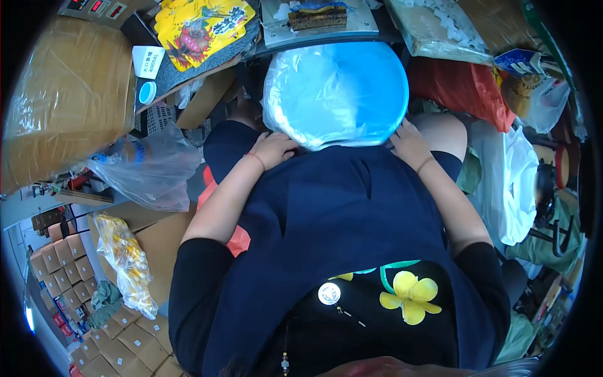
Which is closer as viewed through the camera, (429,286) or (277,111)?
(429,286)

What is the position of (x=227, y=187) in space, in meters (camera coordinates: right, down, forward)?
(-0.143, -0.003, 0.390)

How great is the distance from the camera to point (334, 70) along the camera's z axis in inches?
24.04

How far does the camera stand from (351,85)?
595 millimetres

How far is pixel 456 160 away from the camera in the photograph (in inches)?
16.09

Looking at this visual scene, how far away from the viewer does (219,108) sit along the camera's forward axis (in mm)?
945

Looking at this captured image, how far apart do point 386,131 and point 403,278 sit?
1.229 feet

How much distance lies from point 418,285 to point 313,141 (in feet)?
1.33

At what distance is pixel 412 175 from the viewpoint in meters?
0.37

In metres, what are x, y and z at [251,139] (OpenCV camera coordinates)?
(-0.122, -0.136, 0.509)

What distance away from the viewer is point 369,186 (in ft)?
0.99

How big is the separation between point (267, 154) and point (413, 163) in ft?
1.11

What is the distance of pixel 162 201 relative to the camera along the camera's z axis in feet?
2.14

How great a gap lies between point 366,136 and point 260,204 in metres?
0.31

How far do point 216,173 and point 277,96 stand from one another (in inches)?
10.52

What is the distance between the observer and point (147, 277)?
65.9 cm

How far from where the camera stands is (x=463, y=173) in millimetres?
657

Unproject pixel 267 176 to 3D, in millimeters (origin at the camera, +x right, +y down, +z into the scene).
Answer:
(-67, -29, 445)

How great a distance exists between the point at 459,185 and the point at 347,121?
0.63 m
